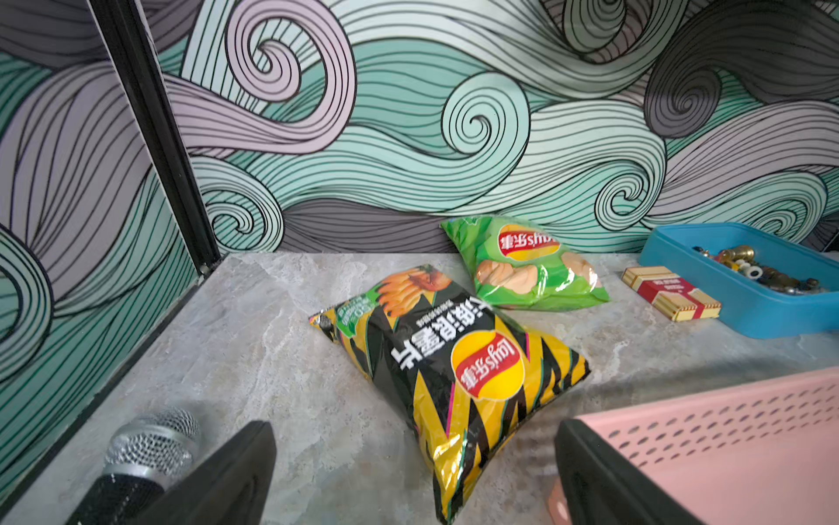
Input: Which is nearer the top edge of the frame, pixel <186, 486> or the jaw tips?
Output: The jaw tips
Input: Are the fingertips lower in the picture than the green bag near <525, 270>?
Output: Yes
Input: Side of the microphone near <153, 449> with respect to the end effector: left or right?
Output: Left
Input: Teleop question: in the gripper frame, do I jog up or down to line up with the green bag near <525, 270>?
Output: Down
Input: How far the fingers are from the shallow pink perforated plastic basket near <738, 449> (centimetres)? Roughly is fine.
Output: 32 centimetres
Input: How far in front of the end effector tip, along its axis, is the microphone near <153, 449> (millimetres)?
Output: 55 millimetres
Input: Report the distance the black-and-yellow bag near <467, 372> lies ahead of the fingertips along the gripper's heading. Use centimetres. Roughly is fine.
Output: 10 centimetres
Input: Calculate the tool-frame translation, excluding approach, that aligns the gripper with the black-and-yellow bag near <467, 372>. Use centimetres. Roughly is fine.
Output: Right by 4 centimetres, down by 8 centimetres
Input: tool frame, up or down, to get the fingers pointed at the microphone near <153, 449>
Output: Down
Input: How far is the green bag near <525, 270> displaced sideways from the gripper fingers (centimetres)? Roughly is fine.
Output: Right by 13 centimetres
